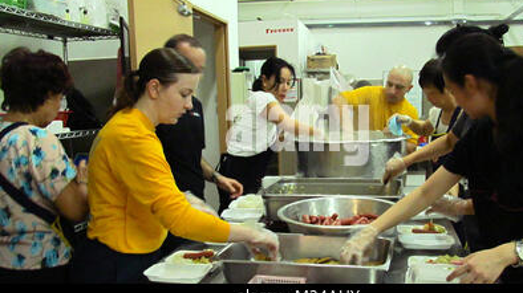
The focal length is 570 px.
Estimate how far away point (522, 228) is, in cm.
145.0
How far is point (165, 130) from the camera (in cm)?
245.2
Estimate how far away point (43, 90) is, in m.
1.922
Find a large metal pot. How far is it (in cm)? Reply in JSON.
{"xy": [329, 210], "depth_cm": 223.3}
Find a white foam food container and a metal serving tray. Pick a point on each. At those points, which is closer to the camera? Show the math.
White foam food container: pixel (177, 272), depth ≈ 172.9 cm
Metal serving tray: pixel (311, 272), depth ≈ 154.6 cm
Compare the depths: 154.6 < 172.9
Closer to the camera: metal serving tray
